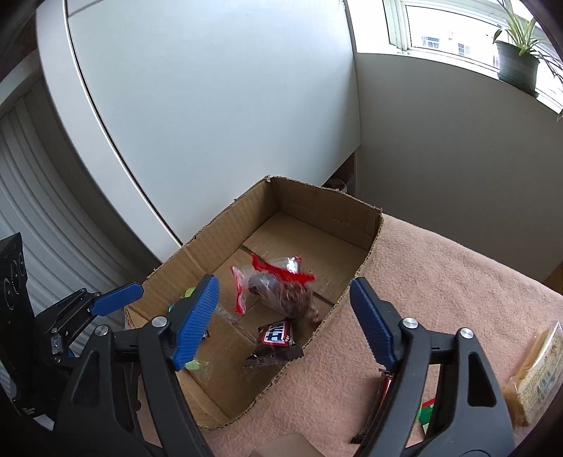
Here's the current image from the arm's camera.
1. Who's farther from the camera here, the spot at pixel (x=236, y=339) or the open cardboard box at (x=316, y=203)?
open cardboard box at (x=316, y=203)
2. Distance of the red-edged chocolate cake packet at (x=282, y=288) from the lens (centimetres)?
20.5
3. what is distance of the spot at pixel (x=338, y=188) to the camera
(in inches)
27.4
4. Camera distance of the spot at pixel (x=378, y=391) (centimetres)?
13.4
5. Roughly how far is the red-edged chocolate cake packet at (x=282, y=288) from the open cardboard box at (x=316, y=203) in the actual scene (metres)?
0.111
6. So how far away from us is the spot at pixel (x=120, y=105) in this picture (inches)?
6.2
